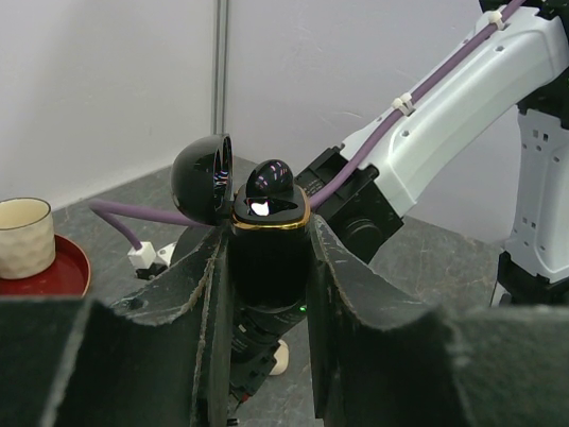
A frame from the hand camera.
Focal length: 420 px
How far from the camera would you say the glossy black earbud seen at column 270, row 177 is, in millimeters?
133
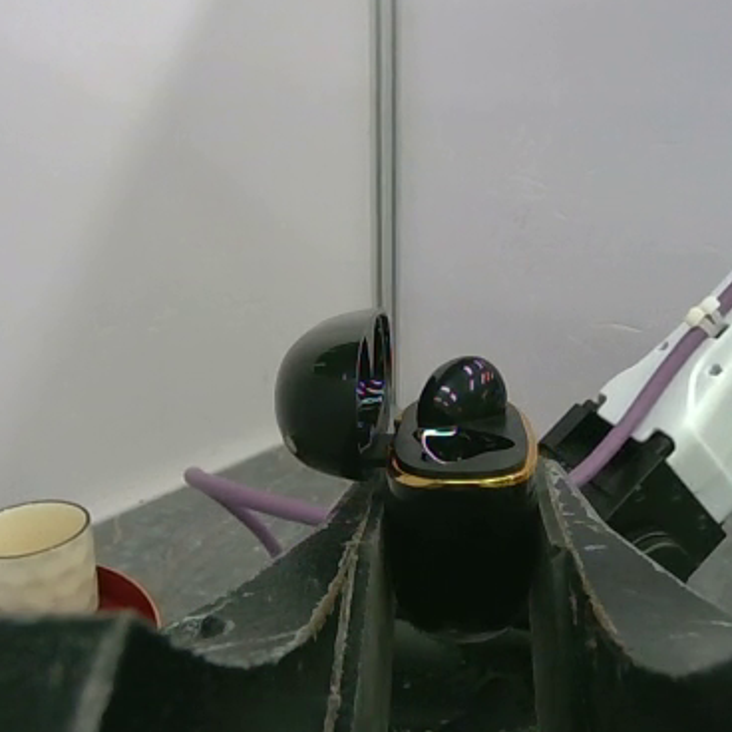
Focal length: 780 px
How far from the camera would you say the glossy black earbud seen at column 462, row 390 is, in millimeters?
135
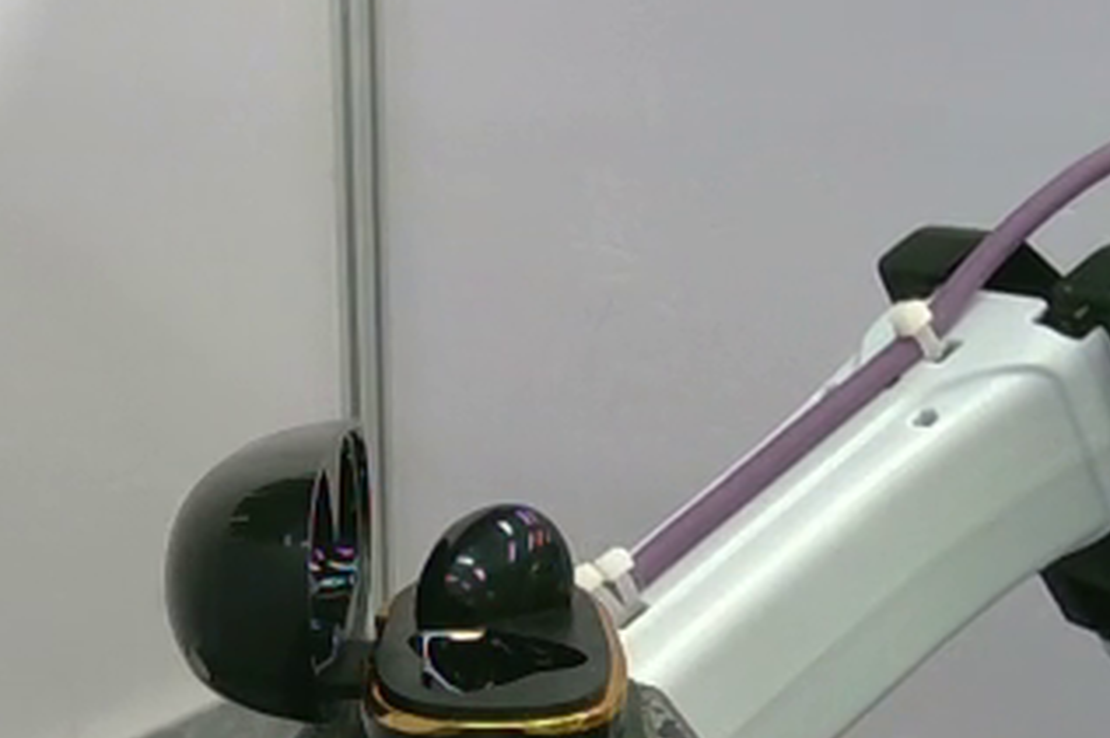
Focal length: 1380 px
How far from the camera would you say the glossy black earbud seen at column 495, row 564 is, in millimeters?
134
